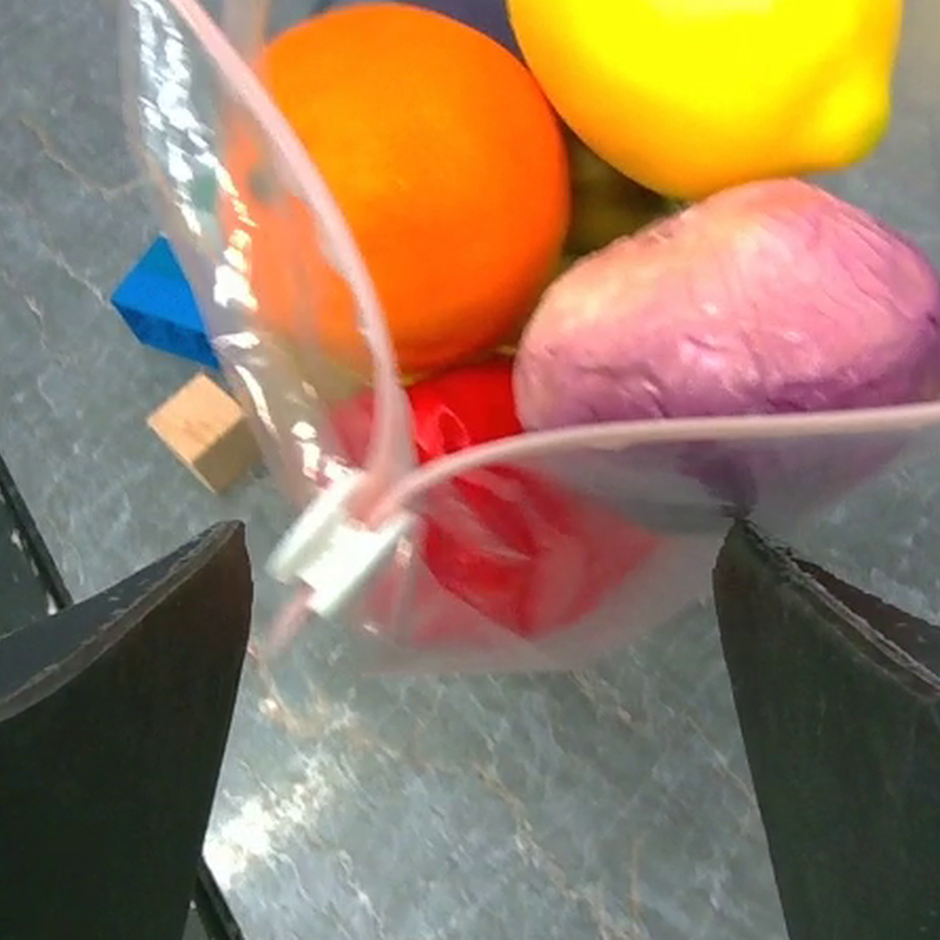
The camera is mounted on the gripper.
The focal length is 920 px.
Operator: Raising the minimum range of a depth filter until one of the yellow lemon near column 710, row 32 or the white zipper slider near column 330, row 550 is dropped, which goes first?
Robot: The white zipper slider.
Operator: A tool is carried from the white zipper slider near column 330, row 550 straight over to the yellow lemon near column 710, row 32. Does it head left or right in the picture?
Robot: Right.
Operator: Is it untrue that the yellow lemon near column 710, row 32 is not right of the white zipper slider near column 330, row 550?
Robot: Yes.
